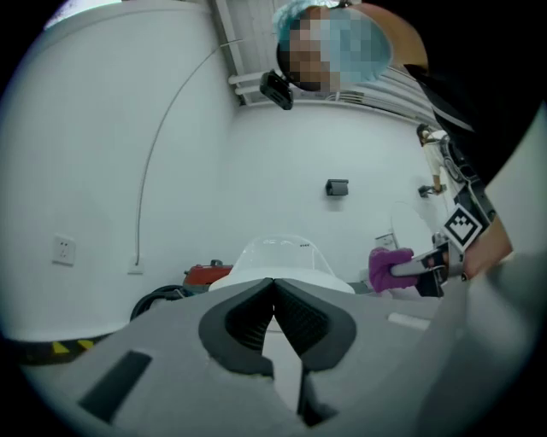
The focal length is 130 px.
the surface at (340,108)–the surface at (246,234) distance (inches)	84.0
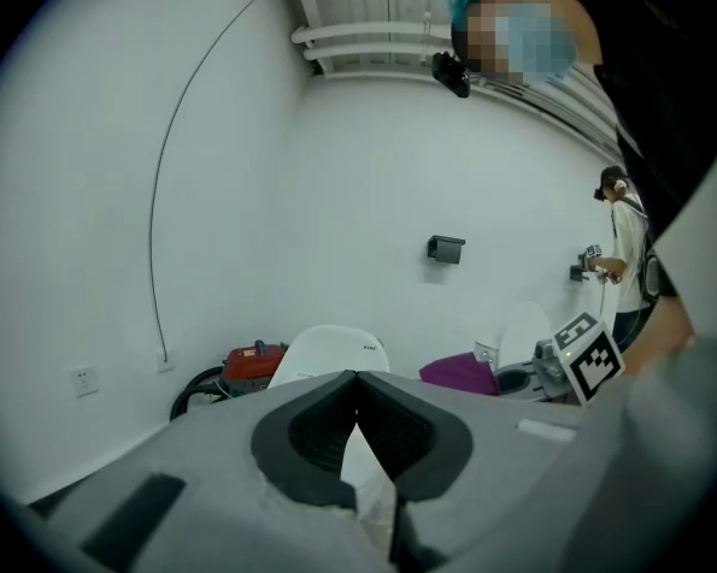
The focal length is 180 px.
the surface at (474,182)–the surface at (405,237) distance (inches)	23.6
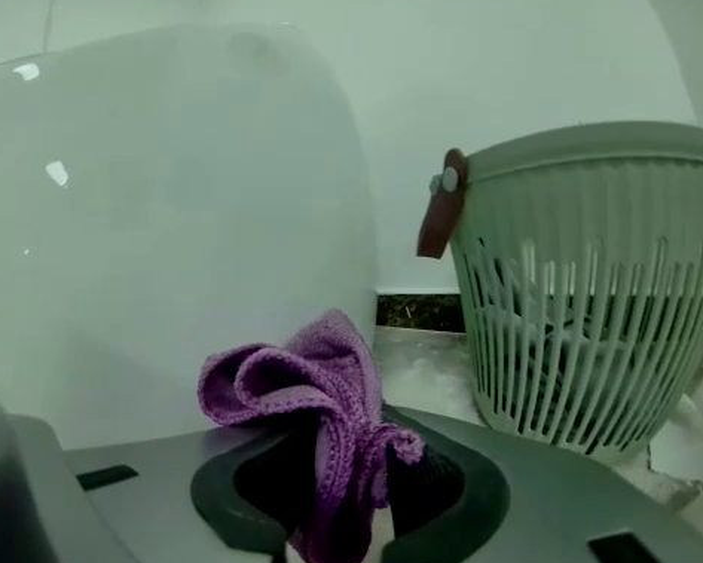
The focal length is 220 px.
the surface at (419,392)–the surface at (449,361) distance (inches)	3.4
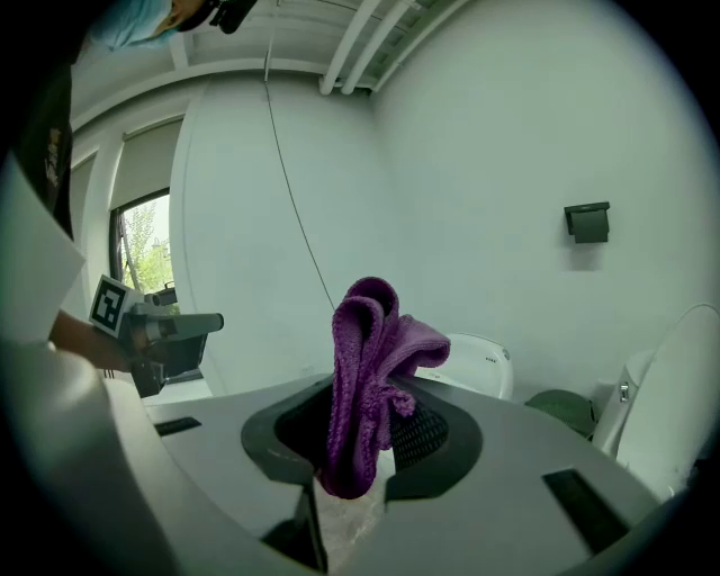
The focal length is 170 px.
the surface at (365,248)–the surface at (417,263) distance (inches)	16.5
